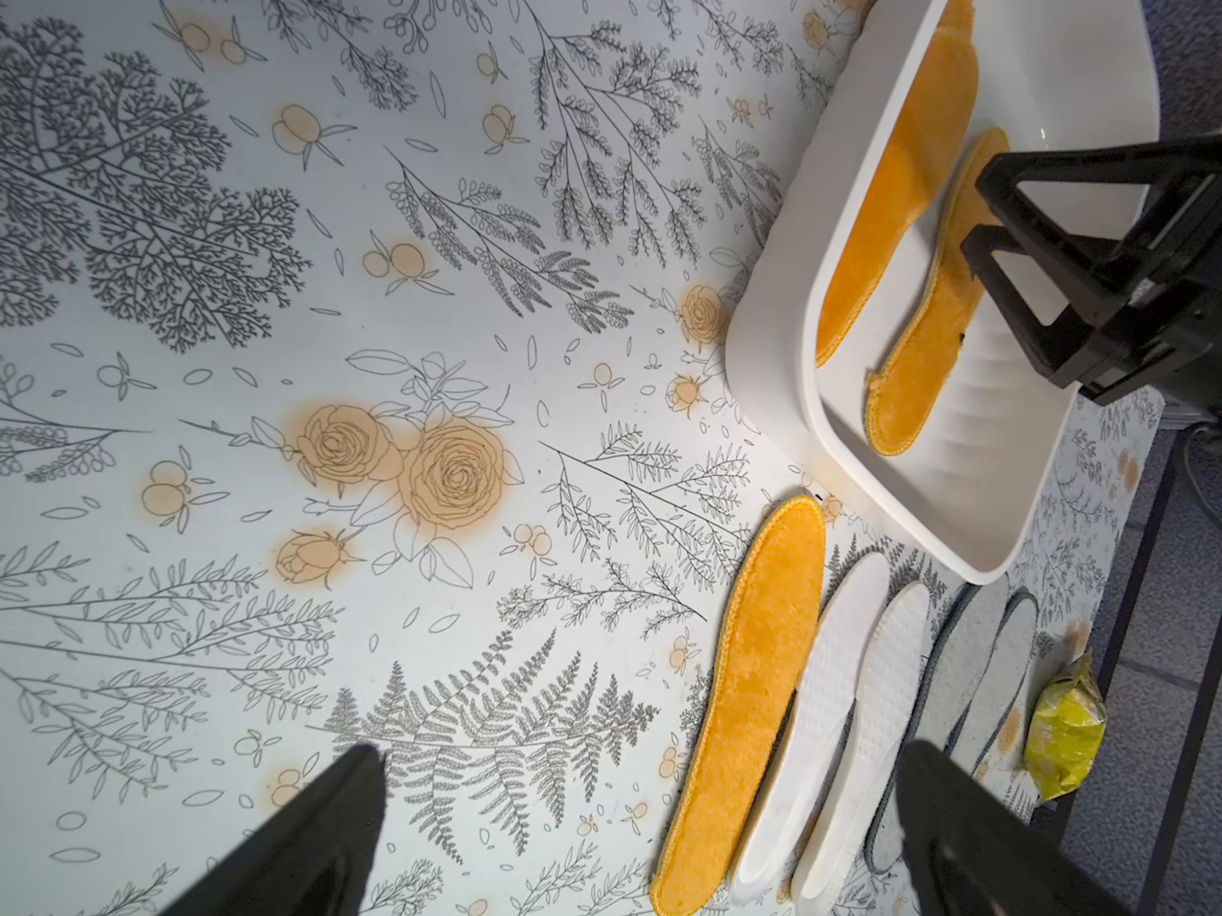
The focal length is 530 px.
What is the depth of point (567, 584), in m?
0.245
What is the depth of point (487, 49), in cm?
19.9
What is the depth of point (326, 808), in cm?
8.2
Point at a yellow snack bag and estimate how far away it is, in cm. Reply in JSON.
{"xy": [1066, 729], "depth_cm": 52.0}
